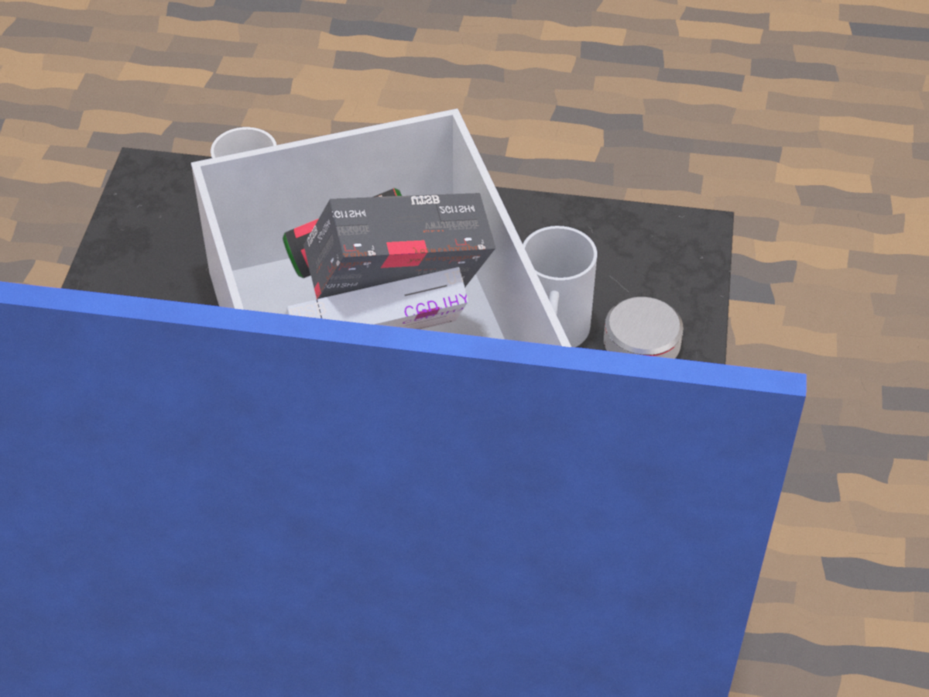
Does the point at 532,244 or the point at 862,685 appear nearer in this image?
the point at 532,244

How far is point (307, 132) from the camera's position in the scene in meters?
2.986

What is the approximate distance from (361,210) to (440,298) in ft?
0.412

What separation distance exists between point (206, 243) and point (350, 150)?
192mm

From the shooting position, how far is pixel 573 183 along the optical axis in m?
2.895

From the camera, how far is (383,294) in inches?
63.70

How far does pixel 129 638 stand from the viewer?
1.474 m

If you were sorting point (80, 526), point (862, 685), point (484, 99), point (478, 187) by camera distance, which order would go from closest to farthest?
point (80, 526)
point (478, 187)
point (862, 685)
point (484, 99)

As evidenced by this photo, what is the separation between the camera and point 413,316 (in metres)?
1.626

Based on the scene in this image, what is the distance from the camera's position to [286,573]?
1.349m

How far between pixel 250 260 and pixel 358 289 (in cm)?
25.9

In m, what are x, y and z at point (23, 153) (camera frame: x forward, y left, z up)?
(2.943, 0.813, 0.359)

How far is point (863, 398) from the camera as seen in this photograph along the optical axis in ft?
8.422

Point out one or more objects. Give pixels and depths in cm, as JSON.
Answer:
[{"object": "can", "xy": [643, 328], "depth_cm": 174.3}, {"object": "mug", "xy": [563, 262], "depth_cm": 176.9}]

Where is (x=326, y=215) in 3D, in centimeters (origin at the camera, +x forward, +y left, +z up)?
(158.1, 13.7, 13.1)

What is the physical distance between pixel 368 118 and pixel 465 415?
1.930 metres

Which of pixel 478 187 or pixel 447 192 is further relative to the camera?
pixel 447 192

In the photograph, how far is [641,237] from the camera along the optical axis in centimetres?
188.5
